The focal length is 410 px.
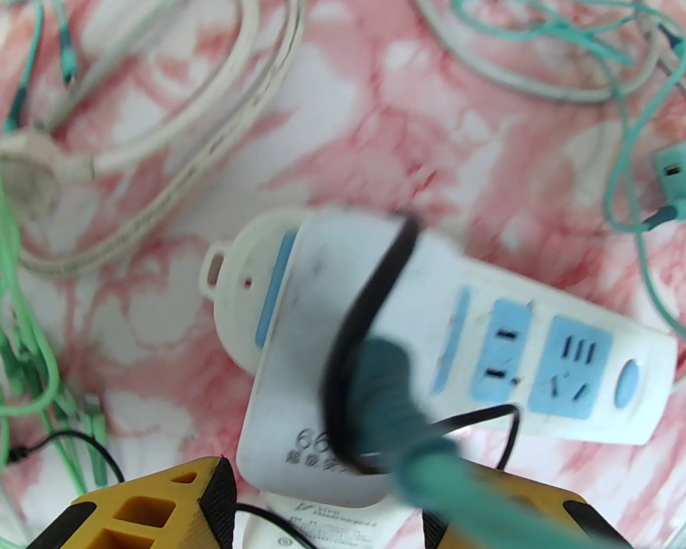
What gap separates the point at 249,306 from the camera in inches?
4.63

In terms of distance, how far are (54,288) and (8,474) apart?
0.327 ft

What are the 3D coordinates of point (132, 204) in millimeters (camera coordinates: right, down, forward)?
(-76, -25, 135)

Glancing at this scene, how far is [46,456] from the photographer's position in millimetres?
127

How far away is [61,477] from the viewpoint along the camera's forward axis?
0.419 ft

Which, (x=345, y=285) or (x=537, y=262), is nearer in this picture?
(x=345, y=285)

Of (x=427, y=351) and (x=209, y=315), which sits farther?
(x=209, y=315)

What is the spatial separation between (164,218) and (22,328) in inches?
2.52

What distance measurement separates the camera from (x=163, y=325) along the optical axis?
0.136 metres

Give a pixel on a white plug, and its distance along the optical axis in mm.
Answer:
[288, 398], 97 mm

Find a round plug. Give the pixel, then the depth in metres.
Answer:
(24, 165), 0.100 metres

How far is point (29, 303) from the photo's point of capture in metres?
0.128

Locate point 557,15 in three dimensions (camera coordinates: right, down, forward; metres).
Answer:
(0.115, -0.136, 0.160)

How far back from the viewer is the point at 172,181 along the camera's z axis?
0.130m

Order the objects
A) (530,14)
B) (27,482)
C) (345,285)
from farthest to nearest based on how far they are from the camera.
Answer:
(530,14) > (27,482) > (345,285)

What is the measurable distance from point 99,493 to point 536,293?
5.20 inches

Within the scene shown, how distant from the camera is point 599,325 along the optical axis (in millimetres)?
127

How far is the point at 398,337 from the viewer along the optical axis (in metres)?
0.106

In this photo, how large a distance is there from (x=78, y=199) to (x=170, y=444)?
3.91 inches

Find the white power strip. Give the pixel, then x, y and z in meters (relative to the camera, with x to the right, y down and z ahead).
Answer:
(557, 354), at (0.073, 0.027, 0.124)
